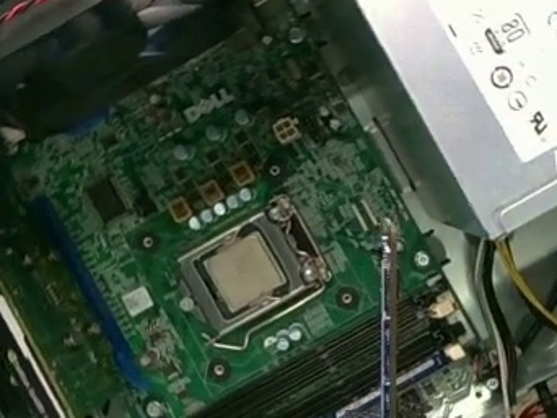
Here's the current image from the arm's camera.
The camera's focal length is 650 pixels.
quick q: the spot at pixel [295, 378] farther from cam than the spot at pixel [69, 387]? Return JSON.

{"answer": true}

quick q: the spot at pixel [411, 210] under 20 centimeters from the cam? Return JSON.

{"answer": false}

distance camera the spot at pixel [473, 158]
Measure in centimeters. No need to be exact. Return JSON.

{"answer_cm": 18}

Looking at this photo, what's the depth of the spot at pixel [49, 361], in centimeters? No need to be exact. Return JSON.

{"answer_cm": 28}

Which has the larger distance to the camera, the spot at pixel [243, 65] or the spot at pixel [435, 109]? Return JSON.

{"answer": "spot at pixel [243, 65]"}

Between the spot at pixel [411, 210] and the spot at pixel [49, 361], what's the distance, in centimeters? No need to be exact. Return JSON.

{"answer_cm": 18}

Find the real distance, not the image one, between the spot at pixel [69, 387] and the spot at pixel [473, 158]. Measure in centimeters. No need to be exact. Return JSON.

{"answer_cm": 19}

